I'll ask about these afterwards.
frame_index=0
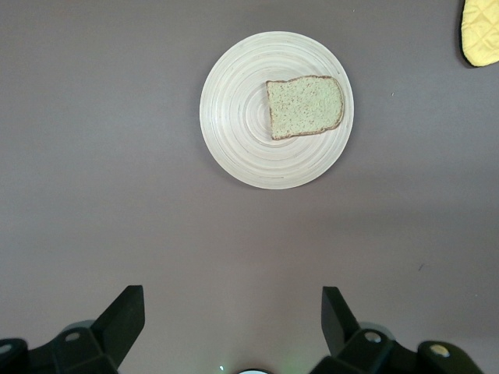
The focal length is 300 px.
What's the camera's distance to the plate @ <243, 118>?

62.6 cm.

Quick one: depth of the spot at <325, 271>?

67.6 cm.

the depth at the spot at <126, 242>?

69.2 cm.

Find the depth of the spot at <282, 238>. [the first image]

67.1 cm.

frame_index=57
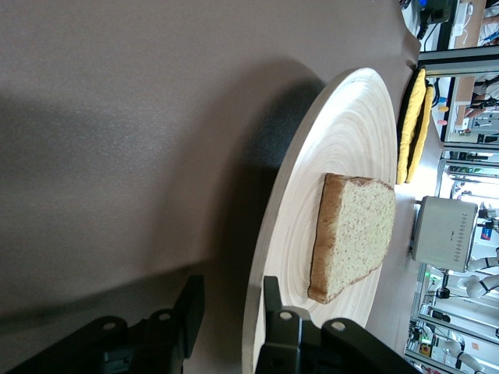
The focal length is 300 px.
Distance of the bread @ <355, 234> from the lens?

29.6 cm.

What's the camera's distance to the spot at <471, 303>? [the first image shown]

66.8 cm.

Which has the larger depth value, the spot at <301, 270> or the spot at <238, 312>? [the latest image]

The spot at <301, 270>.

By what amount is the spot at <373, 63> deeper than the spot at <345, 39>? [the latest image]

8.6 cm.

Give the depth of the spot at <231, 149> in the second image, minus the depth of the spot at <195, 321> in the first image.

-53.2 cm.

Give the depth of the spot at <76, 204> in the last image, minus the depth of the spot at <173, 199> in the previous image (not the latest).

-55.9 cm.

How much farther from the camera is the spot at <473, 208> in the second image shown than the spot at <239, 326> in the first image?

29.8 cm.

